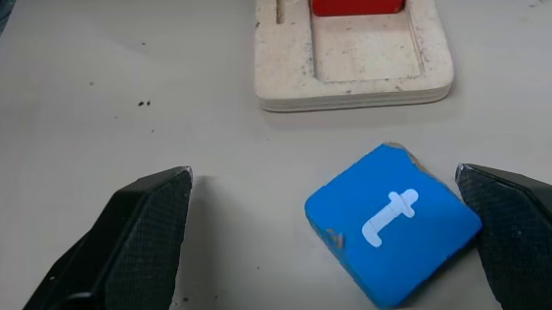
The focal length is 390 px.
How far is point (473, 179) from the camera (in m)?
0.09
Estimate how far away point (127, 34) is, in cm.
14.1
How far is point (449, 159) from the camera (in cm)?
11.0
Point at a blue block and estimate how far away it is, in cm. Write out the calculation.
Position in the image: (391, 222)
Edges: (345, 170), (435, 270)
Apparent size = sqrt((435 - 345)^2 + (270 - 170)^2) = 135 px
Actual size ≈ 3.1 cm
Depth = focal length * actual size / apparent size = 390 * 3.1 / 135 = 9.0 cm
